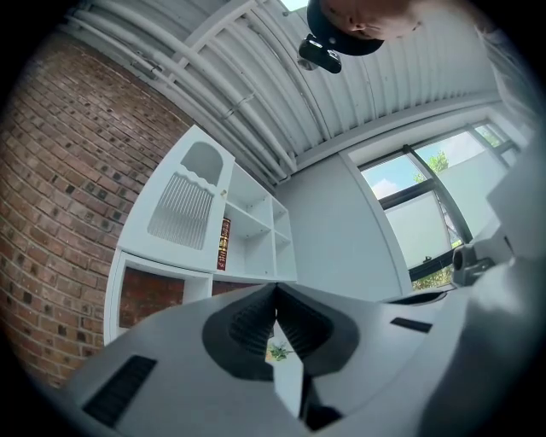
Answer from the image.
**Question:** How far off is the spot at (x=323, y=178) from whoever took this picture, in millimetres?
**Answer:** 1512

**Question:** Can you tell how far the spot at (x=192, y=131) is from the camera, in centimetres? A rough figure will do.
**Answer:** 49

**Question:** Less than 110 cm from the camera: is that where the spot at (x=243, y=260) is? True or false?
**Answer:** true

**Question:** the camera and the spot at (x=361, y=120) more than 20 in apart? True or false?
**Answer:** true

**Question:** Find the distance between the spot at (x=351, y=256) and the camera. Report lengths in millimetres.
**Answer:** 1018

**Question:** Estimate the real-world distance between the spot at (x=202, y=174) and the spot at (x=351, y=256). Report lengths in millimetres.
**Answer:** 1234

